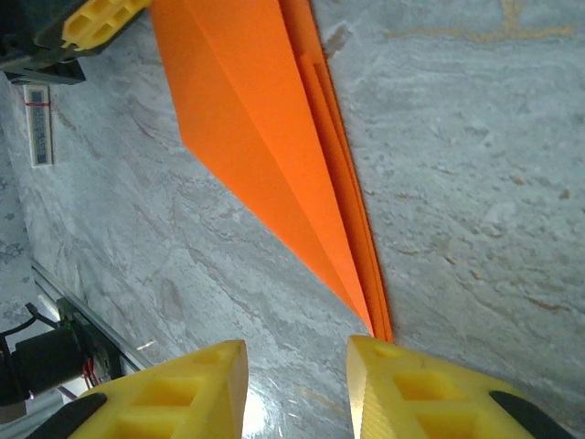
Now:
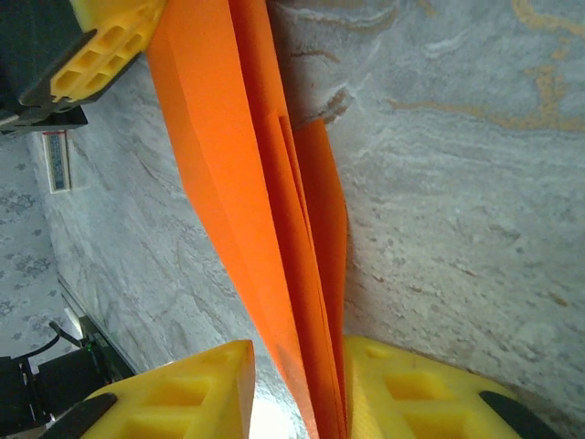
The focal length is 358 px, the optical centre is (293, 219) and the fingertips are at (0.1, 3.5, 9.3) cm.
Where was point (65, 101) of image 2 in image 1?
[72, 49]
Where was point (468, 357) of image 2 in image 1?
[446, 246]
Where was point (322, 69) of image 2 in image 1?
[323, 10]
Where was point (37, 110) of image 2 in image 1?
[48, 53]
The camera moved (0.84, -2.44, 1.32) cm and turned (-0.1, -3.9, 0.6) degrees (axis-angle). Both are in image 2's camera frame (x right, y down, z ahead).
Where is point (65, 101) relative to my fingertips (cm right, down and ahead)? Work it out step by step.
Match in image 1: (72, 49)
Lens distortion: small
Corrected for the turn = (72, 49) rotated by (0.1, 3.9, -0.6) degrees = (103, 57)
Parallax in y = 57 - 101 = -44 px
Pixels from centre = 57 - 219 = -162 px
Depth = (focal length × move down - pixels from centre × move ahead) / parallax = (358 × (-2.44) - (-162) × 1.32) / (-44) = (-873.52 - (-213.84)) / (-44) = -659.68 / (-44) = 15.0 cm
Right of the camera ≈ -9.7 cm
Down from the camera ≈ -5.0 cm
From the fingertips = (right, down, depth) - fingertips = (-9.7, -5.0, 15.0) - (0.1, 3.5, 9.3) = (-9.8, -8.5, 5.7) cm
If I closed now, would that point be between the fingertips? no
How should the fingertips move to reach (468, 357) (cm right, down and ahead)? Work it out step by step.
Match in image 1: (446, 246)
Lens distortion: small
Corrected for the turn = (446, 246) rotated by (0.1, 3.9, -0.6) degrees = (476, 244)
Parallax in y = 244 - 357 = -113 px
Pixels from centre = 244 - 219 = 25 px
Depth = (focal length × move down - pixels from centre × move ahead) / parallax = (358 × (-2.44) - 25 × 1.32) / (-113) = (-873.52 - 33) / (-113) = -906.52 / (-113) = 8.0 cm
Right of the camera = (x - centre x) × depth / focal length = (468 - 293) × 8.0 / 358 = 3.9 cm
Down from the camera = (y - centre y) × depth / focal length = (357 - 219) × 8.0 / 358 = 3.1 cm
From the fingertips = (right, down, depth) - fingertips = (3.9, 3.1, 8.0) - (0.1, 3.5, 9.3) = (3.8, -0.4, -1.3) cm
If I closed now, would that point be between the fingertips? maybe
